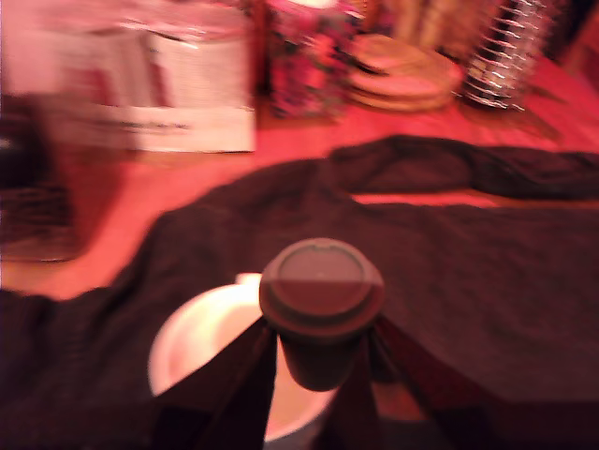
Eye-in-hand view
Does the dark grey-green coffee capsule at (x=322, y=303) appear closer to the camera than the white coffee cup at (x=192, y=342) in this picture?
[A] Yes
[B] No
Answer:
A
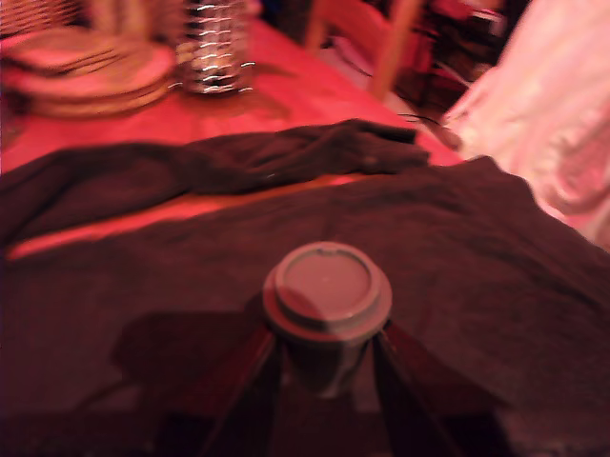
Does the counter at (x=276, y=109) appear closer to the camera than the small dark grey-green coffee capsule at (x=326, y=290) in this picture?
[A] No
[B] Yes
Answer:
A
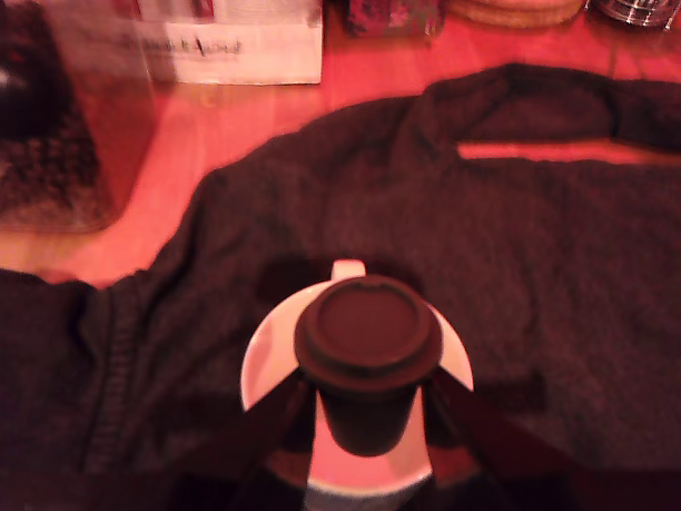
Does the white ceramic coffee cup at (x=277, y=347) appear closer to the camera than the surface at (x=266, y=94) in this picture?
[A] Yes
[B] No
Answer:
A
